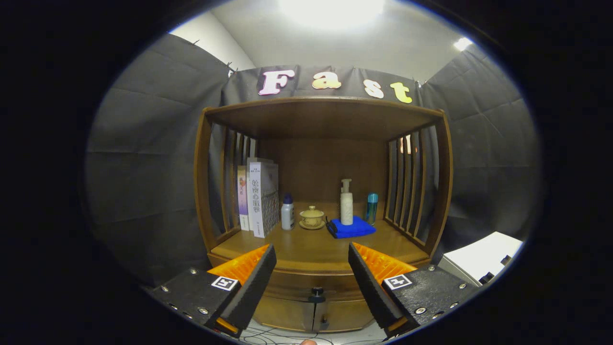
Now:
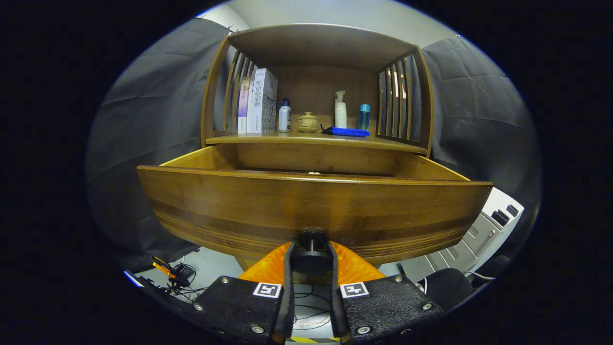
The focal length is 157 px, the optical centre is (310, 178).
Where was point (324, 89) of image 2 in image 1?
[329, 168]
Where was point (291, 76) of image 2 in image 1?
[292, 153]
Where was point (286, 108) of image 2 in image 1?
[288, 206]
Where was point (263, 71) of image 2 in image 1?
[258, 166]
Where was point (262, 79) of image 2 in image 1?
[258, 177]
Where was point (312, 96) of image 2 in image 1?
[315, 178]
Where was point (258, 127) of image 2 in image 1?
[260, 232]
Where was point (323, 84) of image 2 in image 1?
[327, 161]
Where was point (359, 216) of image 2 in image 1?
out of view
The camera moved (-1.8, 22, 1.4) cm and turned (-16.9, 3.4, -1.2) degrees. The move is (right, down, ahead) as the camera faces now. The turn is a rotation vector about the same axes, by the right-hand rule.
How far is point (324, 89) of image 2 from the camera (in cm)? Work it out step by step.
Same point in image 1: (329, 168)
Lens distortion: too large to triangulate
Depth by eye ≈ 55.5 cm
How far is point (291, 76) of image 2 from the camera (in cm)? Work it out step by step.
Same point in image 1: (292, 153)
Lens distortion: too large to triangulate
Depth by eye ≈ 53.2 cm
